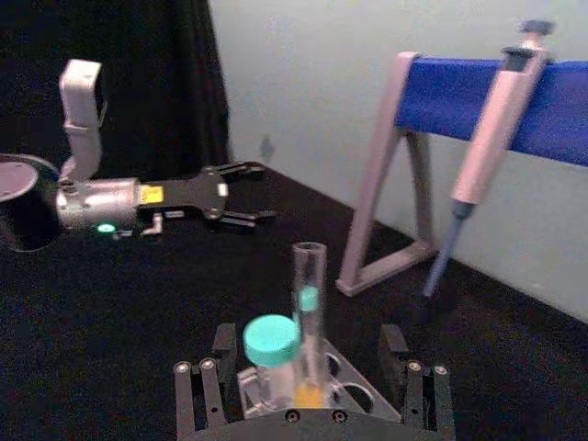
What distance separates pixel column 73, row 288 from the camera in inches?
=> 19
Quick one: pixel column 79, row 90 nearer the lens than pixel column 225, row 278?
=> Yes
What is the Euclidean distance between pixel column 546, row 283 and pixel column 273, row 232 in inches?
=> 15
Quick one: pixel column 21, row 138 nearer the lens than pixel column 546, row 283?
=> No
